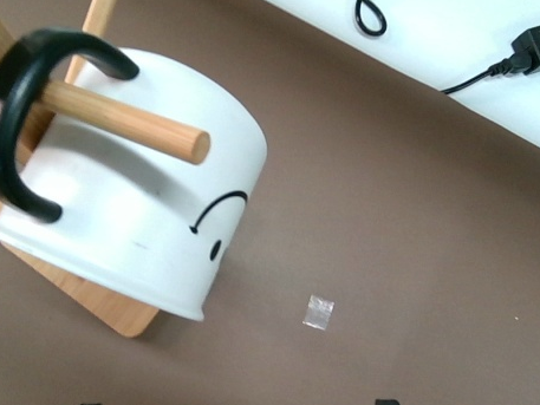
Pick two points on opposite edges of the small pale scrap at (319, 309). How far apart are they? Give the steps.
Actual size: about 2.9 cm
Endpoints: (313, 327), (323, 299)
Size in pixels = sqrt((323 - 313)^2 + (327 - 299)^2) = 30 px
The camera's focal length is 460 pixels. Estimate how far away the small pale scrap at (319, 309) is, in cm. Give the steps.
Distance from the camera = focal length * actual size / size in pixels = 460 * 2.9 / 30 = 44.5 cm
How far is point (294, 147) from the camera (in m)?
0.476
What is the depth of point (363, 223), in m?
0.474
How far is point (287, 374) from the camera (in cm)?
43.9
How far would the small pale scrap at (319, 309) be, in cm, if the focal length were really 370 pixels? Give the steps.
Distance from the camera = focal length * actual size / size in pixels = 370 * 2.9 / 30 = 35.8 cm
